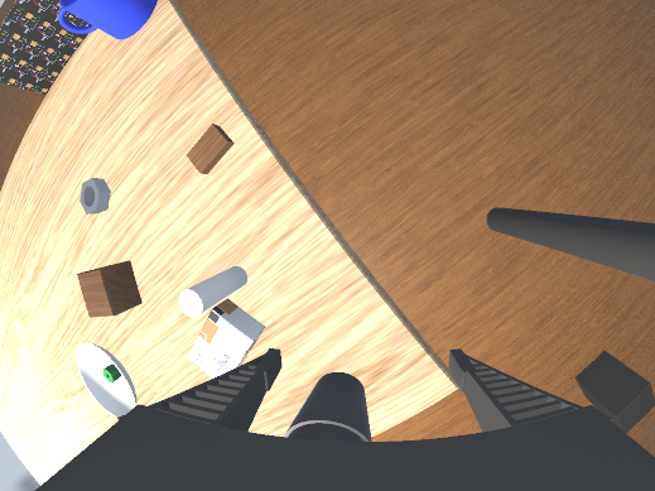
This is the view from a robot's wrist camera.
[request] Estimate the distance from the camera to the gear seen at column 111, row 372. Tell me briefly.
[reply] Approximately 0.339 m.
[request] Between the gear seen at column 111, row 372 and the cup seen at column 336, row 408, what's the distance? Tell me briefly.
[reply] It comes to 0.324 m.
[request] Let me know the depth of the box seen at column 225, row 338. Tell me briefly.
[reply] I'd estimate 0.276 m.
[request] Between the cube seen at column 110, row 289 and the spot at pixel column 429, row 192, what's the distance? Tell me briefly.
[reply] It comes to 1.005 m.
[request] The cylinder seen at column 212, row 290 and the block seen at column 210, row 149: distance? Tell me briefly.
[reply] It comes to 0.130 m.
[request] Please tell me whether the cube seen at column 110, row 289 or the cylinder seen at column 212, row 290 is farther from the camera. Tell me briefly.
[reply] The farther one is the cube.
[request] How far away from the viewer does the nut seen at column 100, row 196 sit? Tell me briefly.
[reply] Somewhere near 0.301 m.
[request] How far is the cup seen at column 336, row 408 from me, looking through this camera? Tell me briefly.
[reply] Around 0.229 m.
